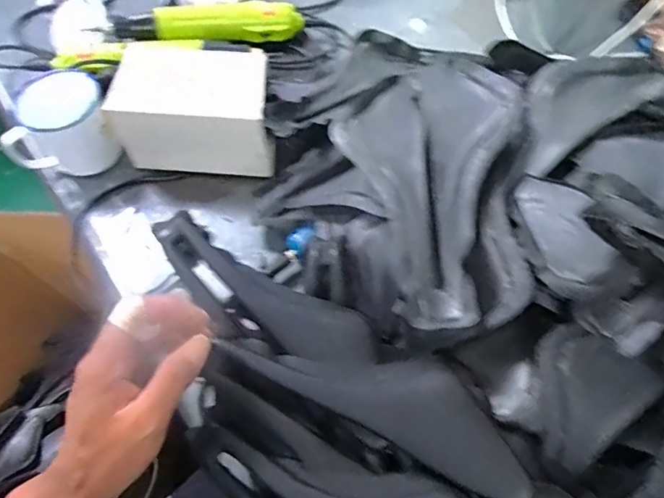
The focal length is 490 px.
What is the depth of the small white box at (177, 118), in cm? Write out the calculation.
Edge pixels: (100, 107), (264, 107)
True size ≈ 18.1 cm
Size in pixels = 264 − 100 = 164 px
Distance from the camera = focal length × true size / size in pixels = 490 × 18.1 / 164 = 54.1 cm
